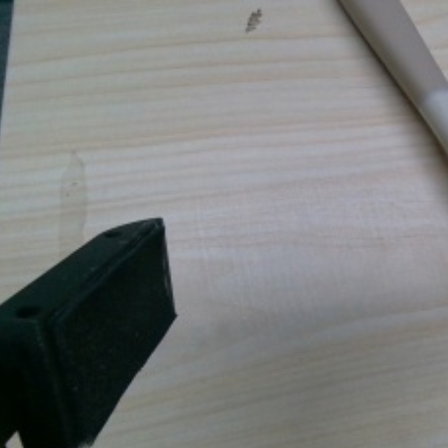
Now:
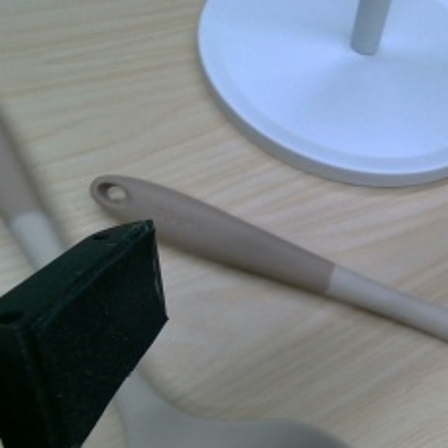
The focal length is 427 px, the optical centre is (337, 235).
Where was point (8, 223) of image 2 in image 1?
[420, 98]
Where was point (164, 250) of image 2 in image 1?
out of view
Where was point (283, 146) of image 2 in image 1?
out of view
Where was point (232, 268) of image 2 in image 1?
out of view
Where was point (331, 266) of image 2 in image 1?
out of view
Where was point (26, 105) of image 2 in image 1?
out of view
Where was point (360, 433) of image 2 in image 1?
out of view
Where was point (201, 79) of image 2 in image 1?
out of view
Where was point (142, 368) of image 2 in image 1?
out of view
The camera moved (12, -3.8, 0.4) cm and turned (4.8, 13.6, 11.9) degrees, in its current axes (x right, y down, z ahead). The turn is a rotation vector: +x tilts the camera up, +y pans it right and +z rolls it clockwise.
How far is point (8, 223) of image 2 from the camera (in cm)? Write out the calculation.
Match in image 1: (420, 98)
Lens distortion: small
Corrected for the turn = (420, 98) rotated by (-4.8, -13.6, -11.9) degrees = (292, 134)
Disparity in x = 292 - 8 = 284 px
Pixels from centre = 292 - 337 = -45 px
Depth = (focal length * move right - pixels from centre * move ahead) / disparity = (427 * 12 - (-45) * 0.4) / 284 = (5124 - (-18)) / 284 = 5142 / 284 = 18.1 cm
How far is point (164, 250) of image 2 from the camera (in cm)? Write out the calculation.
Match in image 1: out of view, so can't triangulate
Estimated depth ≈ 20.0 cm
